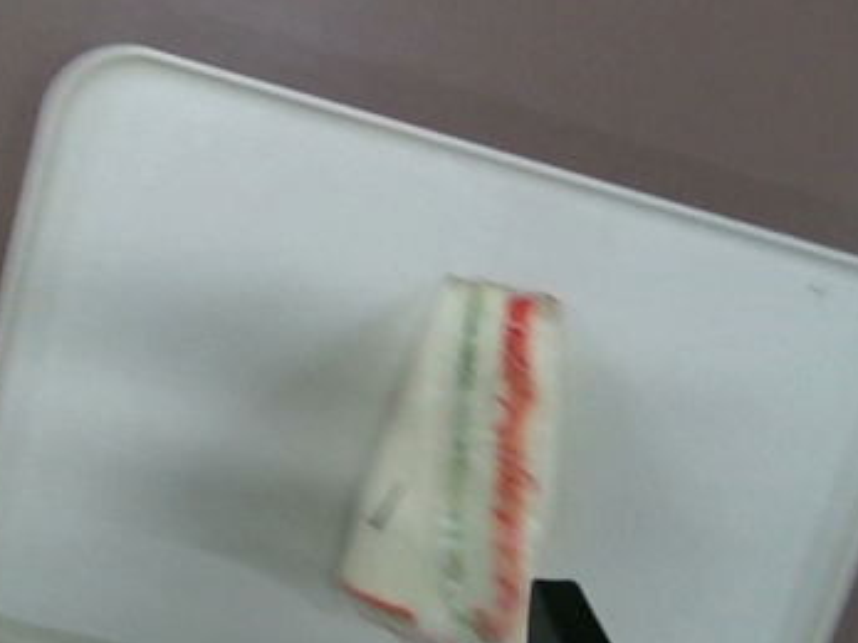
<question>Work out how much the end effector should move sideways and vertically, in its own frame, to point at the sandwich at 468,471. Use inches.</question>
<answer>Right by 2.5in; down by 1.6in.</answer>
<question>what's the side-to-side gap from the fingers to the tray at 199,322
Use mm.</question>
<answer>Left by 38mm.</answer>
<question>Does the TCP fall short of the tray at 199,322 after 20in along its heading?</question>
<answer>No.</answer>
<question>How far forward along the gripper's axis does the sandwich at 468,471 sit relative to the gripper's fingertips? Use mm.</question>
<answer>165mm.</answer>
